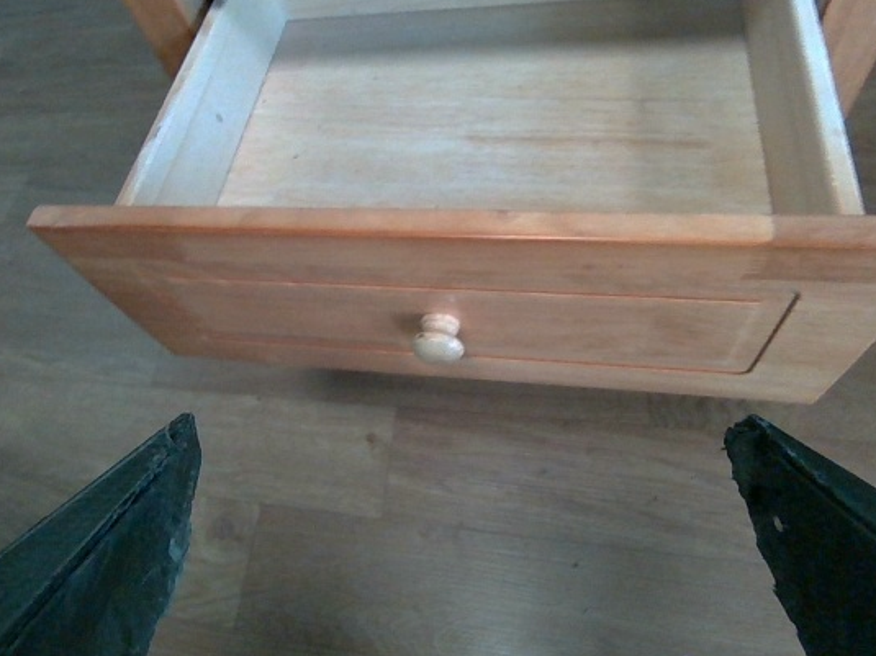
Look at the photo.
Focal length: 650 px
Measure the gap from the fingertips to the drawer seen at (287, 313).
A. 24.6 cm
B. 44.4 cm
A. 24.6 cm
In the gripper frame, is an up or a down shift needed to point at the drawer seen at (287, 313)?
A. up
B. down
B. down
